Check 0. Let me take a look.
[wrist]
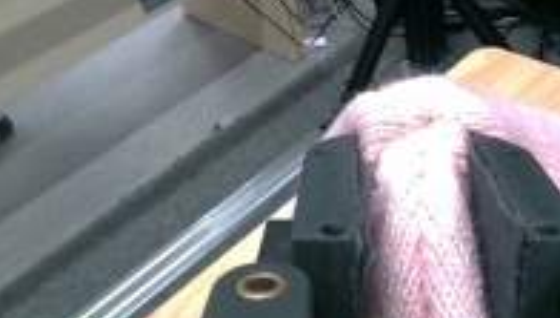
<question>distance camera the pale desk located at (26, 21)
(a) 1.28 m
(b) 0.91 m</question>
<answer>a</answer>
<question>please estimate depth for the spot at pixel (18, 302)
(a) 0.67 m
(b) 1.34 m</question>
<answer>b</answer>
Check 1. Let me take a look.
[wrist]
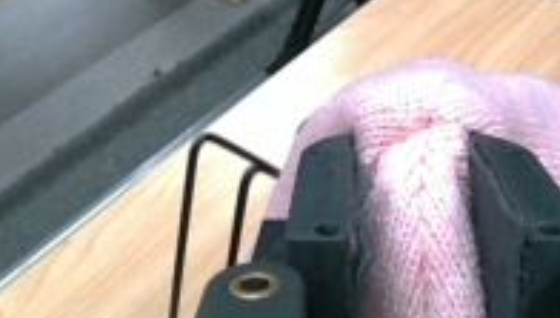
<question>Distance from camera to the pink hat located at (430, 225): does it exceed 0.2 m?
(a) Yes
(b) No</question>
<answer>b</answer>
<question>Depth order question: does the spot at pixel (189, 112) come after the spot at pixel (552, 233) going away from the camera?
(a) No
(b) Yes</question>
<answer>b</answer>
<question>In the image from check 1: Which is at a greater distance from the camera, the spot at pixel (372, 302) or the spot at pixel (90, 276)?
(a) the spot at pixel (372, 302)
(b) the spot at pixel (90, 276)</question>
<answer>b</answer>
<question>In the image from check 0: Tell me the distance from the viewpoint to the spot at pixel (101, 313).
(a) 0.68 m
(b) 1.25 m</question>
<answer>b</answer>
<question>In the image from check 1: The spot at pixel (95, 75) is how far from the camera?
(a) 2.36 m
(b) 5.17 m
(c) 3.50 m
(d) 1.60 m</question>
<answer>d</answer>
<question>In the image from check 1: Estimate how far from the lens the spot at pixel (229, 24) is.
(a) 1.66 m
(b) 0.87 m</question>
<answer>a</answer>
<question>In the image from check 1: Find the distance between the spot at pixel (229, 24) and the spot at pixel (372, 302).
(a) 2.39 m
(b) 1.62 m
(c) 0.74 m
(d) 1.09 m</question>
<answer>b</answer>
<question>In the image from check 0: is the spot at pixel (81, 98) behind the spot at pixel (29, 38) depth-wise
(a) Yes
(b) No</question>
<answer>a</answer>
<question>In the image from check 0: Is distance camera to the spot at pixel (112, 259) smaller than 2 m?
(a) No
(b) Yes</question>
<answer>b</answer>
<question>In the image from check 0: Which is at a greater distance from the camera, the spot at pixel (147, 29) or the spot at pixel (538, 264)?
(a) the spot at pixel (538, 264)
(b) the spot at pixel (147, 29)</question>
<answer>b</answer>
